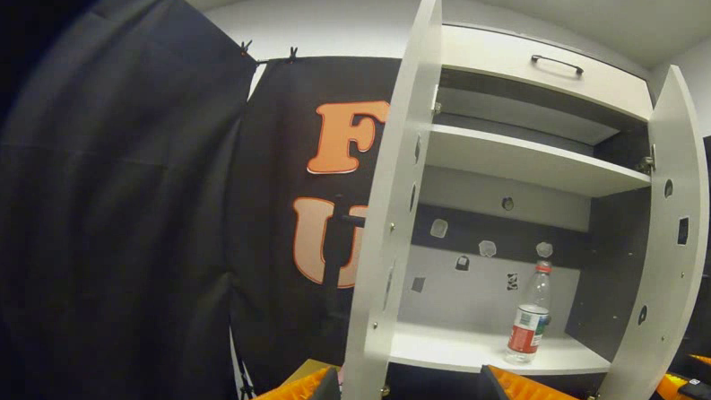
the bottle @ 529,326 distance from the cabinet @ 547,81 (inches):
20.7
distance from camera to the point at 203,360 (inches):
26.9
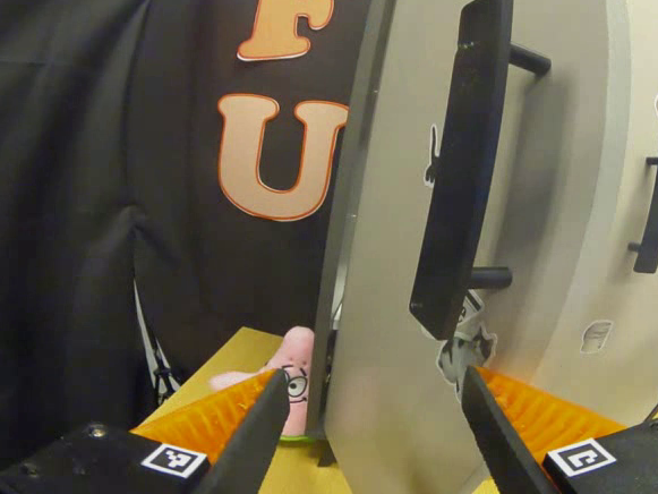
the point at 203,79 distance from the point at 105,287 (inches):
22.9
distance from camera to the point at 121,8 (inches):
22.9
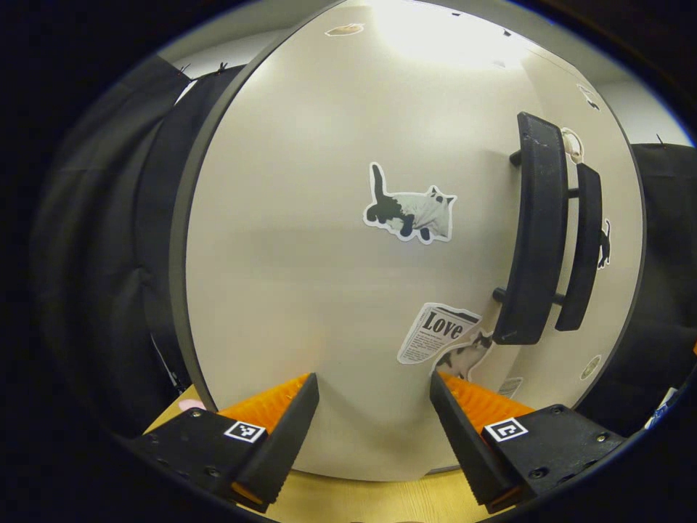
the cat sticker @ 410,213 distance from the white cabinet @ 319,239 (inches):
2.0
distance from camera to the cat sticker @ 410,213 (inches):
4.7
